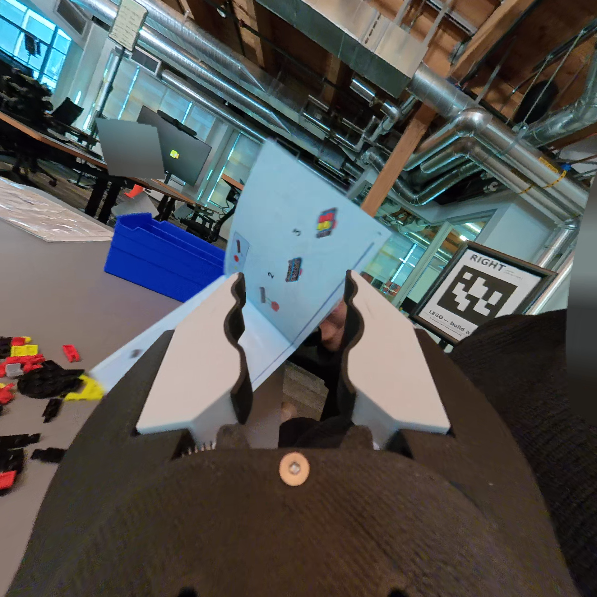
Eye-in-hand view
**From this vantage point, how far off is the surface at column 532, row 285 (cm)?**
~70 cm

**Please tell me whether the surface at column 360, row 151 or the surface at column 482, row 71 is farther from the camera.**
the surface at column 360, row 151

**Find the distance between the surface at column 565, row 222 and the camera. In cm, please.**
~247 cm

